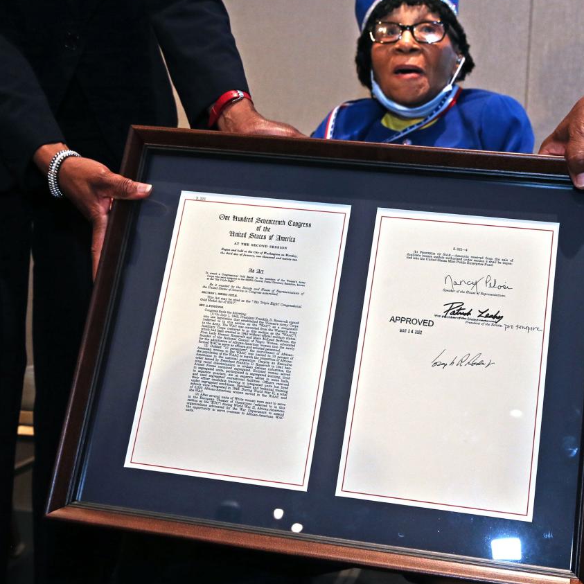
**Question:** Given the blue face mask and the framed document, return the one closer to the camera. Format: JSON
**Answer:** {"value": "framed document"}

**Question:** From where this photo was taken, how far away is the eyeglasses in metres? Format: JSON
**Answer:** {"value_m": 2.02}

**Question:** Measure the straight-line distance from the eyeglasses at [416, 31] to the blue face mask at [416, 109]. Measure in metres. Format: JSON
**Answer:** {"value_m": 0.15}

